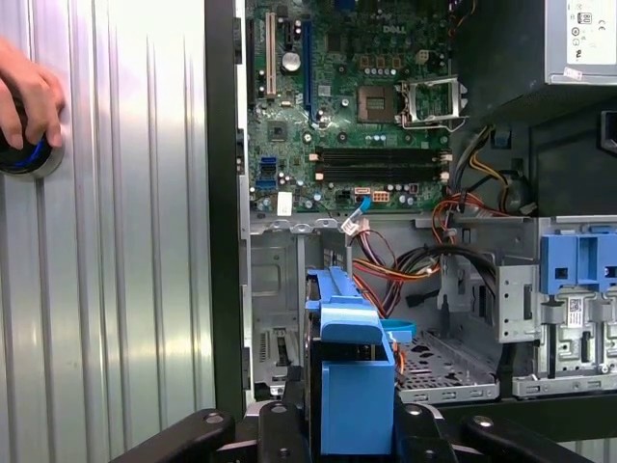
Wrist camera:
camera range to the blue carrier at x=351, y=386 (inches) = 4.1
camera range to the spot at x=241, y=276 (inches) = 10.5
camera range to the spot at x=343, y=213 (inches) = 16.9
